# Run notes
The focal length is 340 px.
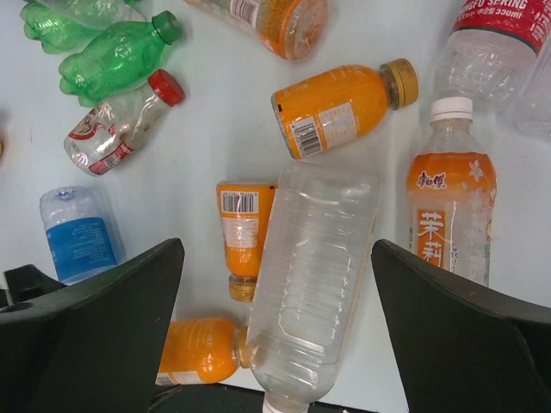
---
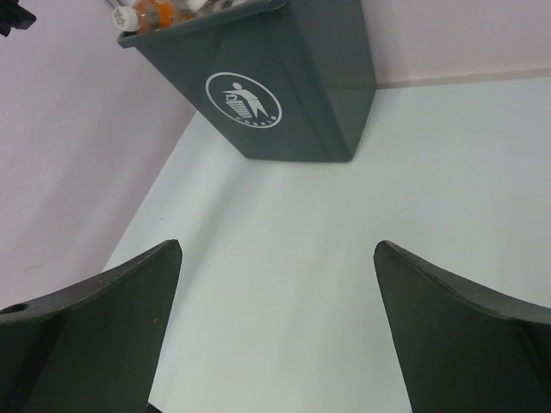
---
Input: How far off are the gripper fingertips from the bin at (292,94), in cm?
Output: 39.0
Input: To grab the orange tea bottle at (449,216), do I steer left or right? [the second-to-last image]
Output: right
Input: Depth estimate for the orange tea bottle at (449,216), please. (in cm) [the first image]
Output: 23.7
